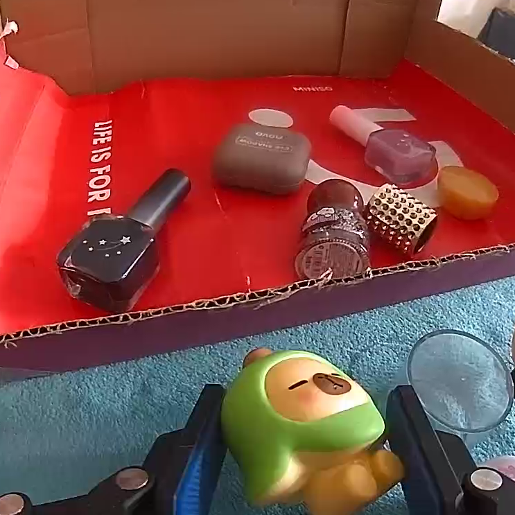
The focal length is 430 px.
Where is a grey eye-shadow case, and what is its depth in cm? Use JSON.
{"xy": [263, 159], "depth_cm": 20.6}
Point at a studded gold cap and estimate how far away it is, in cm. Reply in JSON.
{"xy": [400, 217], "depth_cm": 19.1}
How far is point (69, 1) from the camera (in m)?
0.224
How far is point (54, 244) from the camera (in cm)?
17.6
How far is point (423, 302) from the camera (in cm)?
18.8
